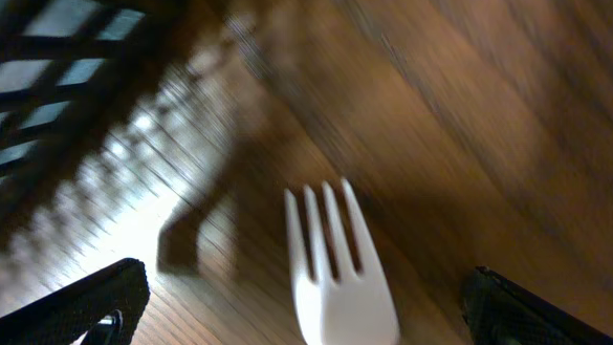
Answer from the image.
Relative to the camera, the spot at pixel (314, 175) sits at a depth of 3.7 in.
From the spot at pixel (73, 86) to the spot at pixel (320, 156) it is 2.4 in.
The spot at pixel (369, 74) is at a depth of 3.4 in.
